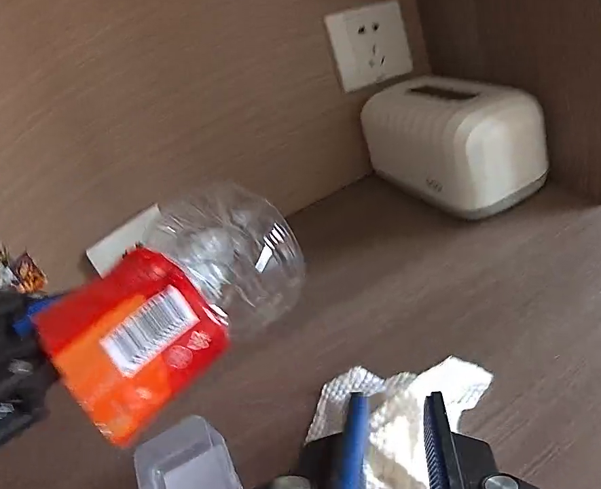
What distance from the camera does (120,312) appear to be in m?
0.15

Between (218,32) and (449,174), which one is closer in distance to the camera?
(449,174)

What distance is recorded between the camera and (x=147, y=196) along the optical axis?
1.241 ft

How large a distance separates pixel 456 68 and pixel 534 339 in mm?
299

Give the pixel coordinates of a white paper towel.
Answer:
[397, 445]

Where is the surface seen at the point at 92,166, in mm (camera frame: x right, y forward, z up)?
(-194, 346, 75)

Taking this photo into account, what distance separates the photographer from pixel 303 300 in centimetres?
31.9

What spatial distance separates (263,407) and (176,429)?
0.06m

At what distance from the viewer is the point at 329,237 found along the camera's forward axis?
37.9 cm

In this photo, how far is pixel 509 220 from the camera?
12.14 inches

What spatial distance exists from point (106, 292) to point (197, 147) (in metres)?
0.25

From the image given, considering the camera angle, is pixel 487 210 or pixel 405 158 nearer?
pixel 487 210

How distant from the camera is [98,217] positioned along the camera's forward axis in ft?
1.20

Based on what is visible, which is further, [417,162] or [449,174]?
[417,162]

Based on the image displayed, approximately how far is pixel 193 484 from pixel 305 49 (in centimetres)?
36.9

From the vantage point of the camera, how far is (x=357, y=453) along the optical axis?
8.3 cm

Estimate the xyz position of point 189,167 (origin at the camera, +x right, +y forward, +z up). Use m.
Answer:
(-0.106, 0.384, 0.074)

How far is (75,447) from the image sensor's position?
0.28 metres
